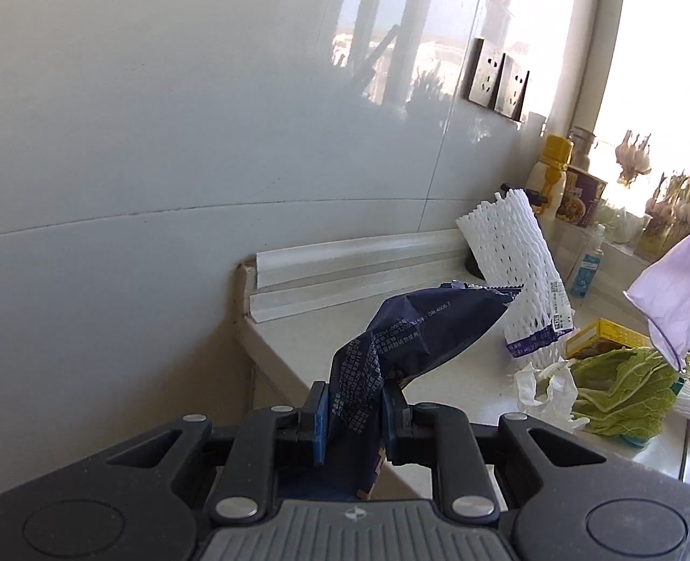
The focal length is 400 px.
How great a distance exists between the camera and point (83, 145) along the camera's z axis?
181 mm

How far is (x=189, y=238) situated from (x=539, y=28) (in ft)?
1.593

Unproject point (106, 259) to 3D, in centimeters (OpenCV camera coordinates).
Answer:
(-15.4, -1.5, 22.2)

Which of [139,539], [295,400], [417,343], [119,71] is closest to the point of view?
[139,539]

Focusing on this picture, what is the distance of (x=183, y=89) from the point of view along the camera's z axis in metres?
0.206

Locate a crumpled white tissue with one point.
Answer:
[545, 389]

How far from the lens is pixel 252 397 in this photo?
36.9 cm

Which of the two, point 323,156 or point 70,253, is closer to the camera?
point 70,253

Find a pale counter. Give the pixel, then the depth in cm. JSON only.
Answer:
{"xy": [303, 339], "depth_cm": 29.6}

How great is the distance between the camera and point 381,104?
1.013 ft

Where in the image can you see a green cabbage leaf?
(621,389)

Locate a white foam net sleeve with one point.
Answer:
(513,265)

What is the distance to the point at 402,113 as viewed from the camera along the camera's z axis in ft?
1.078

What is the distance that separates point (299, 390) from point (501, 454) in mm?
188

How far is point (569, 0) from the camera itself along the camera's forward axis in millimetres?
406

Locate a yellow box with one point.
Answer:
[607,335]

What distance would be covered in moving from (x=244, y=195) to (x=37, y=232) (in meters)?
0.146

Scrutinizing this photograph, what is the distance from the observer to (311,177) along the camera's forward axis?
0.300 metres

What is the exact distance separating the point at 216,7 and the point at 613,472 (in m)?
0.274

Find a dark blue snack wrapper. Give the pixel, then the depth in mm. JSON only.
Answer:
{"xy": [411, 335], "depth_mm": 120}

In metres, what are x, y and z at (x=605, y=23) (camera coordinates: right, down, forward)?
(0.487, -0.498, 0.510)

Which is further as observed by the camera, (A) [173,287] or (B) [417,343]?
(A) [173,287]

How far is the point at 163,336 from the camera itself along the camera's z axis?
0.276 metres
